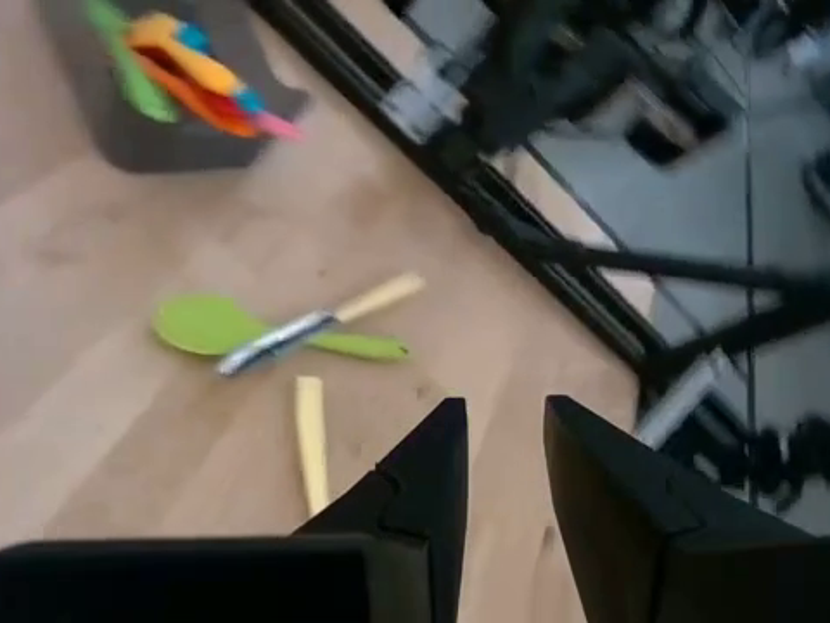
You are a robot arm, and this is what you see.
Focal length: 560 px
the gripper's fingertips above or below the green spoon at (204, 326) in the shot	below
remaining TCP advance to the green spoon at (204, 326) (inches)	9.9
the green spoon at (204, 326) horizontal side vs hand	left
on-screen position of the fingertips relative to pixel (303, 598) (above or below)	above
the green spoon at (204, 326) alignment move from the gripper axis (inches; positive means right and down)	[-6.9, 3.1]
